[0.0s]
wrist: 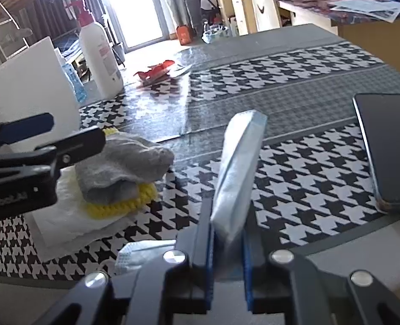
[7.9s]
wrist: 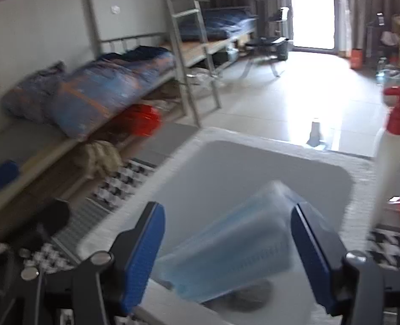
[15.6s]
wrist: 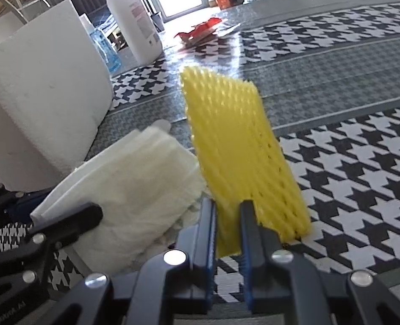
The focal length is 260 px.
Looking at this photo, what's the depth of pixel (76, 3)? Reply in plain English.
Close to 3172 mm.
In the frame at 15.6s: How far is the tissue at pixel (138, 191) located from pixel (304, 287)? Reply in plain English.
I get 129 mm.
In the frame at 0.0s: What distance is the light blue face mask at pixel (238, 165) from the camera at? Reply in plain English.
115 mm, roughly.
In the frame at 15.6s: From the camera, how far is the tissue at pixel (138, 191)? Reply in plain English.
The depth is 171 mm.
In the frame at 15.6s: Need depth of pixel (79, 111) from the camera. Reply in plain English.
I'd estimate 277 mm.
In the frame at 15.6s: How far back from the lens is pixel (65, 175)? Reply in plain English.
Maybe 248 mm.
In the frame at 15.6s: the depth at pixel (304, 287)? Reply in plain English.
Depth: 64 mm.
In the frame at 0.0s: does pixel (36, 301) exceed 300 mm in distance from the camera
nope
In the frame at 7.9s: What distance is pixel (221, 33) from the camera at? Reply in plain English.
The depth is 2750 mm.
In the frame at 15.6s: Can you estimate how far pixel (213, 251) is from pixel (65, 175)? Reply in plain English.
The distance is about 218 mm.
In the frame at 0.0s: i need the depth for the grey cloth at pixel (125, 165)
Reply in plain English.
Somewhere near 233 mm.
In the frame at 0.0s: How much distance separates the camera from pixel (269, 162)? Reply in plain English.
Somewhere near 236 mm.
